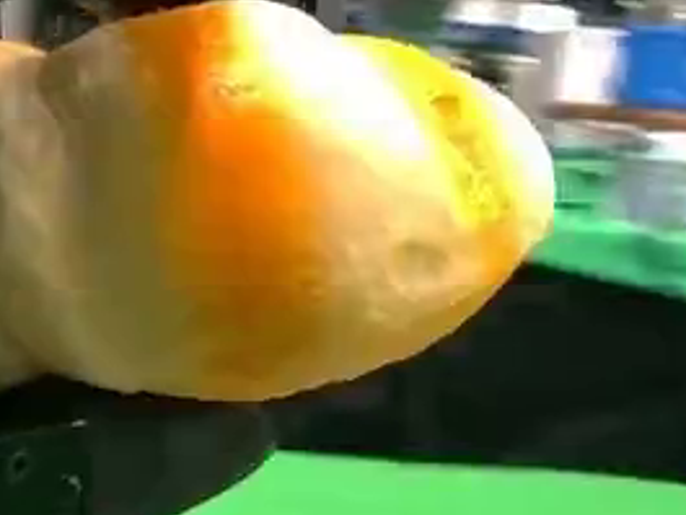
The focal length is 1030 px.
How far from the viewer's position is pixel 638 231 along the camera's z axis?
0.822 m

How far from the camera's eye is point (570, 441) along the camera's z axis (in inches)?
33.38

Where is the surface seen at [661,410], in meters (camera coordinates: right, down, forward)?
(0.244, 0.118, 0.843)

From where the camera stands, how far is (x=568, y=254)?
0.822 meters

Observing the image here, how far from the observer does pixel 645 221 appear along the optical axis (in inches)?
33.44

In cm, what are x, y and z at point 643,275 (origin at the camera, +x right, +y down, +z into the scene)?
(22.5, 1.3, 81.7)

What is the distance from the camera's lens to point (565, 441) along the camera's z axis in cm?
84.8

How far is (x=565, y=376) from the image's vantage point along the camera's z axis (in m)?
0.838

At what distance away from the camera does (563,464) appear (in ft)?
2.793

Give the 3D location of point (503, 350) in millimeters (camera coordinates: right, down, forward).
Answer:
(123, 73, 833)

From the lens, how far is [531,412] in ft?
2.766

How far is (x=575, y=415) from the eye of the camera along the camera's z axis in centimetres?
84.4
